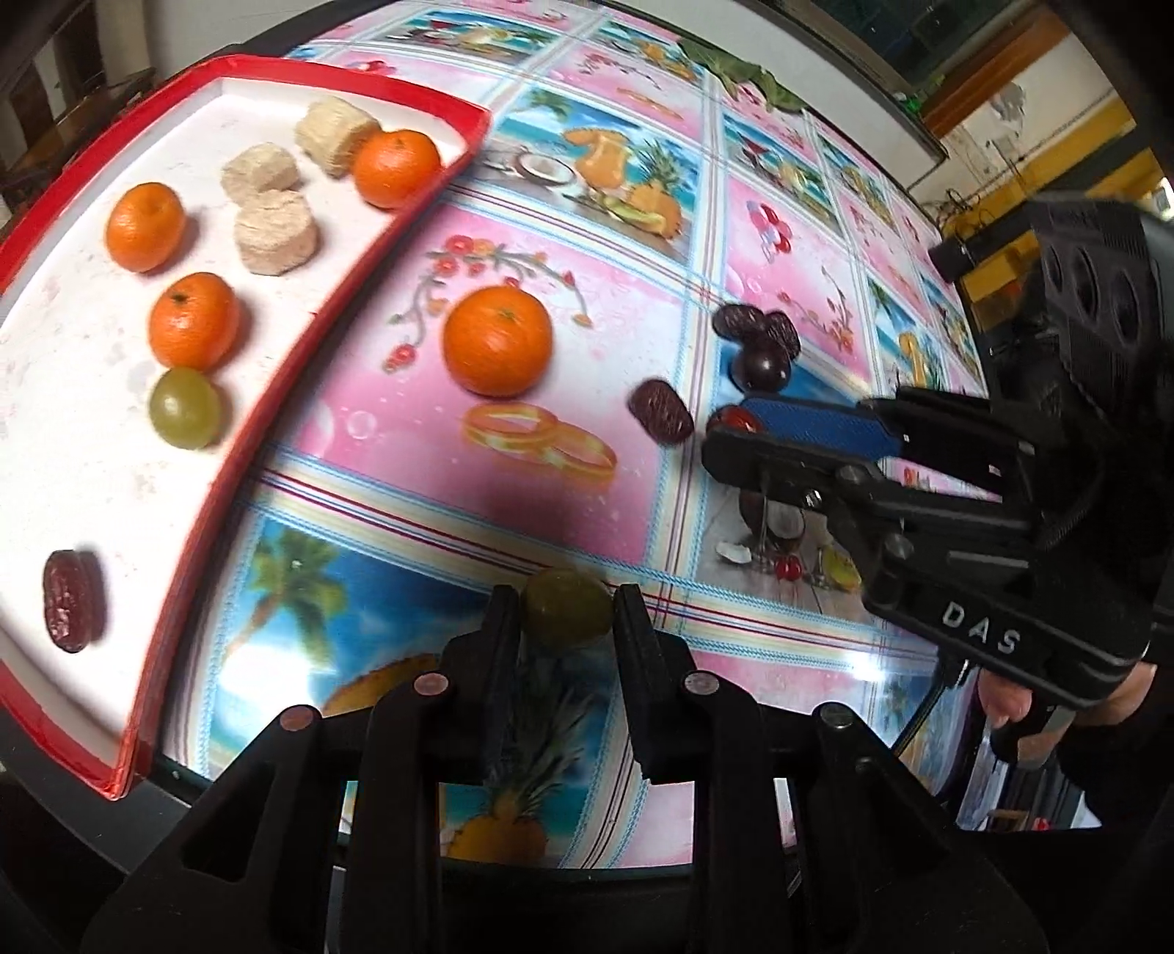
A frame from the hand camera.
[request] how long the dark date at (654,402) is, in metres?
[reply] 0.027
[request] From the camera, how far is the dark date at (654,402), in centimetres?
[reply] 16.0
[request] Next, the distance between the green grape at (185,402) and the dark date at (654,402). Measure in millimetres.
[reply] 156
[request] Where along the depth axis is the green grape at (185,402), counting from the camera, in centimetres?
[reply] 9.5
